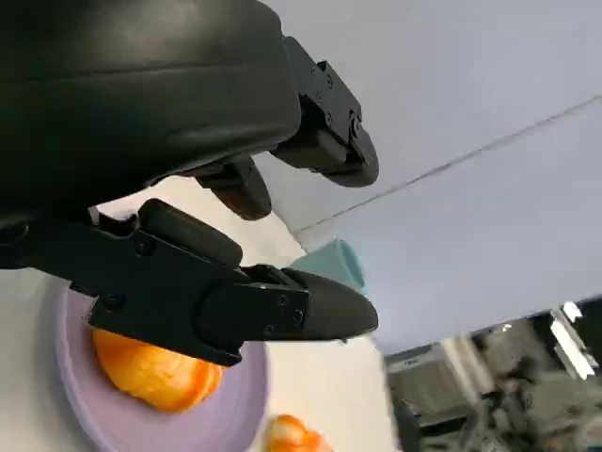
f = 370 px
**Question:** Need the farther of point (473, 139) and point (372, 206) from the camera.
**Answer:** point (372, 206)

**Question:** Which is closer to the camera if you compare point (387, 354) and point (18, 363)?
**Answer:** point (18, 363)

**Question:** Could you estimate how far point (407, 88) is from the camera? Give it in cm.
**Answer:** 45.2 cm

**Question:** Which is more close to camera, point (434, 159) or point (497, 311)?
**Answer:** point (434, 159)

